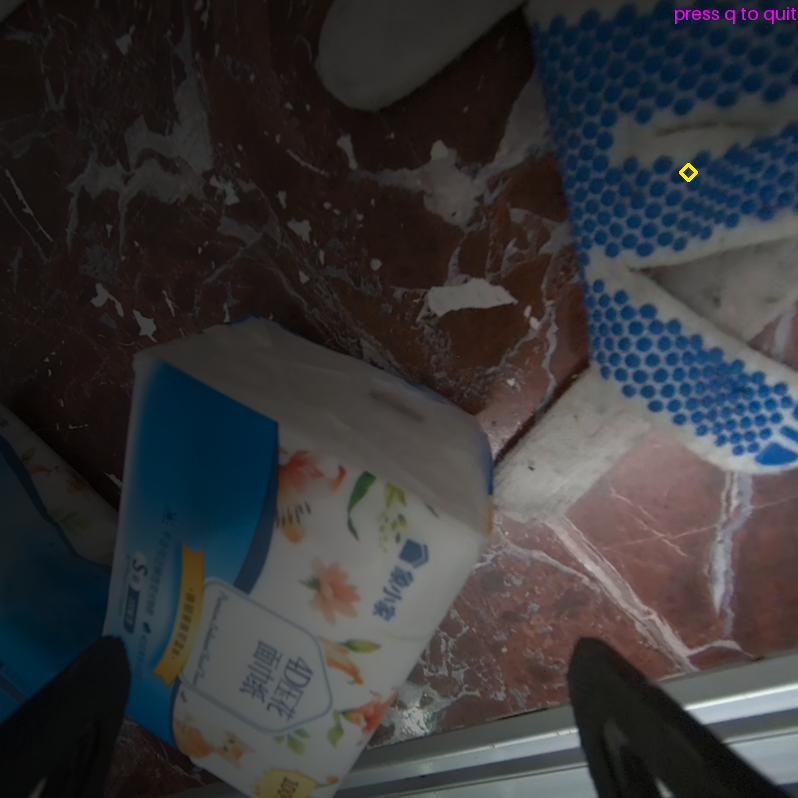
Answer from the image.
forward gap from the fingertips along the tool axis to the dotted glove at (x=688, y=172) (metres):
0.049
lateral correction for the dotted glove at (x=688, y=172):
right
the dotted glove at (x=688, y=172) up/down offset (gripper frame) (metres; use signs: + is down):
-0.086
